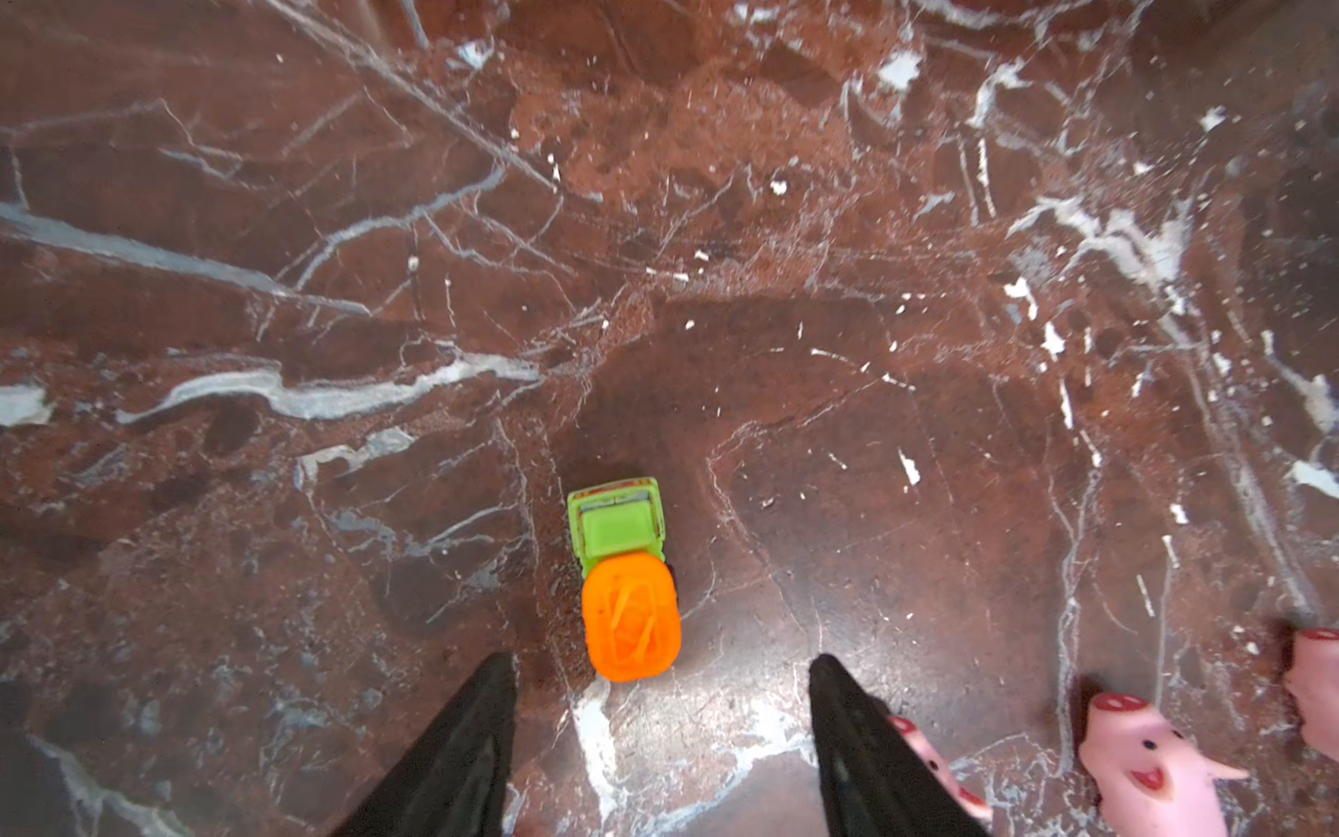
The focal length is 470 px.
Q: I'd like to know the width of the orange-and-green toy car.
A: 2.4 cm
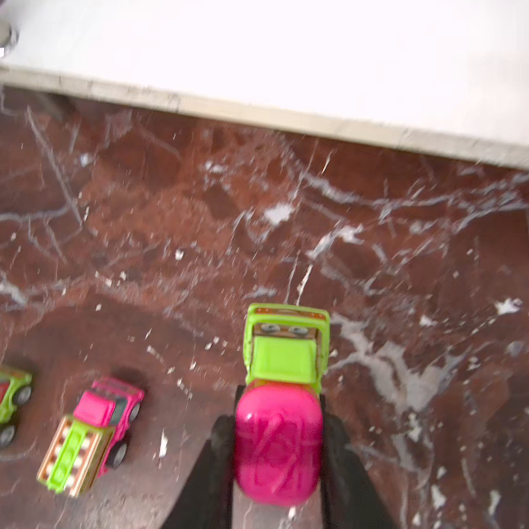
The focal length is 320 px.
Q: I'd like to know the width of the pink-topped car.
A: 4.0 cm
